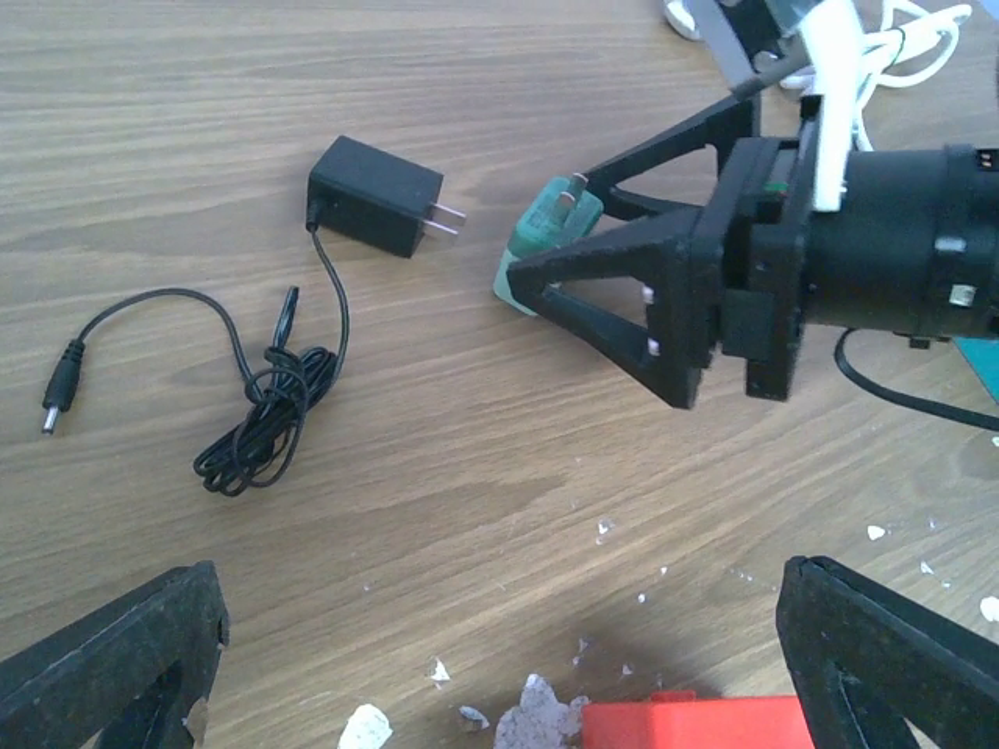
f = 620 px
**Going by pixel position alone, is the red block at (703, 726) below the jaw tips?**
yes

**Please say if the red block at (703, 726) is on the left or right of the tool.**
right

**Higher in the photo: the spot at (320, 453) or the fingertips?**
the spot at (320, 453)

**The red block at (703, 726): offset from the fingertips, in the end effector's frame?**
right by 5.3 cm, down by 7.7 cm and forward by 3.2 cm

